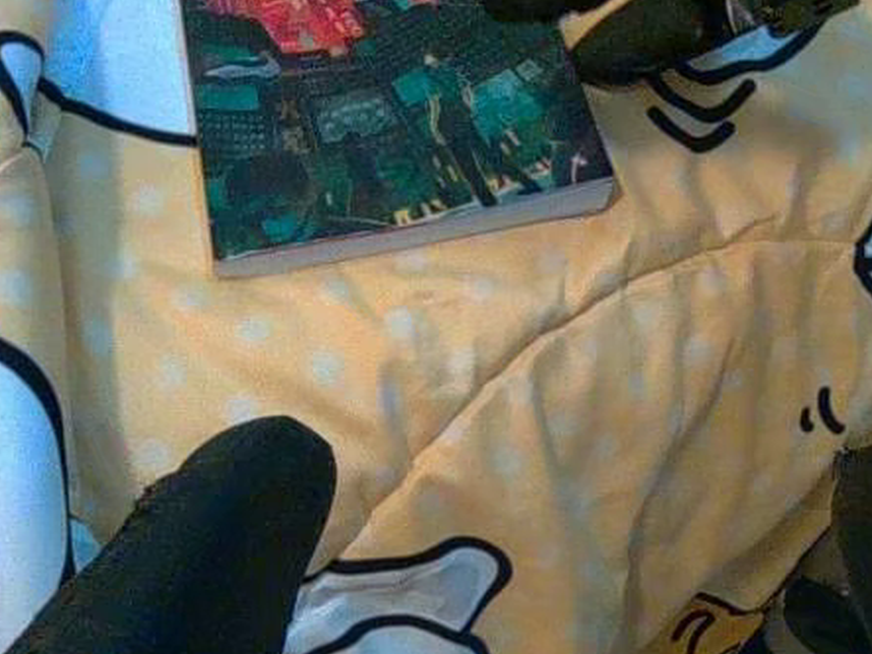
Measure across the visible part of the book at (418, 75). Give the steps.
Actual span: about 14.1 cm
Edges: (194, 103), (567, 57)
Span in the image = sqrt((567 - 194)^2 + (103 - 57)^2) = 376 px
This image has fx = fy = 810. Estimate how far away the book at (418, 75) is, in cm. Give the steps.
Distance = focal length * actual span / span in the image = 810 * 14.1 / 376 = 30.4 cm
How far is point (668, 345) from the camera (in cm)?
30.4
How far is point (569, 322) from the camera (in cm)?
28.8
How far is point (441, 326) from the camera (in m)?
0.275
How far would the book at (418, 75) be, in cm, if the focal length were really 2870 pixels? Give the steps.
Distance = focal length * actual span / span in the image = 2870 * 14.1 / 376 = 107.6 cm
